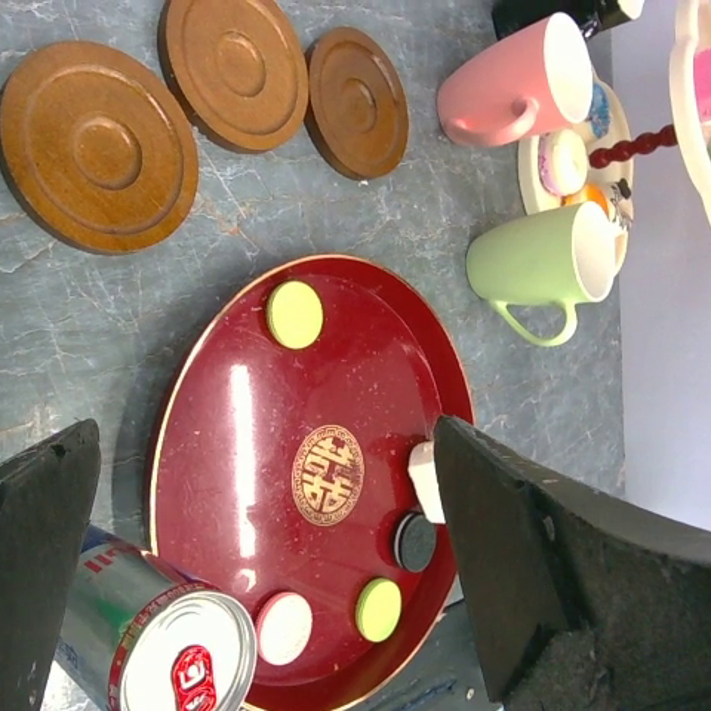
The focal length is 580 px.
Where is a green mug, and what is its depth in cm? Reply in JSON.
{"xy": [551, 258], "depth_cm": 45.9}
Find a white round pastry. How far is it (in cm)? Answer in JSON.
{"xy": [562, 162], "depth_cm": 59.4}
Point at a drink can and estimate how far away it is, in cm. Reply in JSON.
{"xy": [153, 640], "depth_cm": 18.0}
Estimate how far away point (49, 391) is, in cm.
29.2
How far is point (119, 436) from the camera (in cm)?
31.4
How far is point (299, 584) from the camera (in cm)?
38.8
